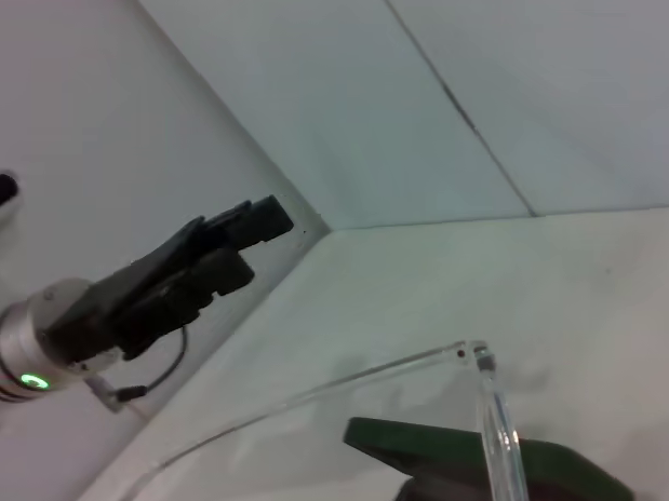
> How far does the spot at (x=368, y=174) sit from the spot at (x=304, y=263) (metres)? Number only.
0.215
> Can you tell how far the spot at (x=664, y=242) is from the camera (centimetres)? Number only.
48.9
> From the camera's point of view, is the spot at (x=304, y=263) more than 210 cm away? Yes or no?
No
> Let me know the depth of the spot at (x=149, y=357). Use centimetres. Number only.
82.5
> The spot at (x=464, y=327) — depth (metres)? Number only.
0.557
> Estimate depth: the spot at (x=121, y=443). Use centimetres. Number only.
81.7
